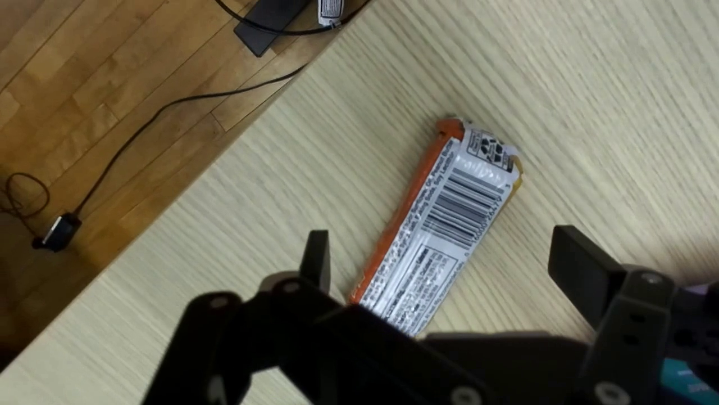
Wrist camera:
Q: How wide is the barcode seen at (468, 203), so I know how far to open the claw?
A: 1.0 inches
